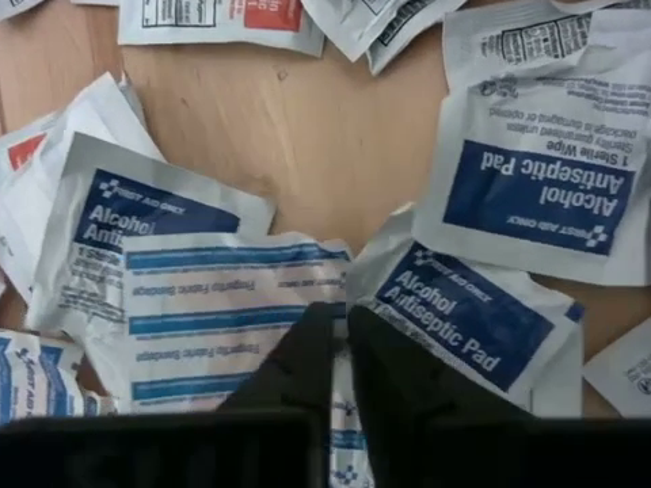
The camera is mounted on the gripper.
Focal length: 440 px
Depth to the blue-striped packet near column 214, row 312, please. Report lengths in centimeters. 11 cm
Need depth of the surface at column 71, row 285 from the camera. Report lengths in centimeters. 11 cm
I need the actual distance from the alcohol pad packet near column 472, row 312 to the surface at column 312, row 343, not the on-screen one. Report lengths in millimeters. 42 mm
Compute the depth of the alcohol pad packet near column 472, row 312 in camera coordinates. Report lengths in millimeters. 103 mm
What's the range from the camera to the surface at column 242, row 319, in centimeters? 11 cm
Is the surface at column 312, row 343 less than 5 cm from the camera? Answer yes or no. no
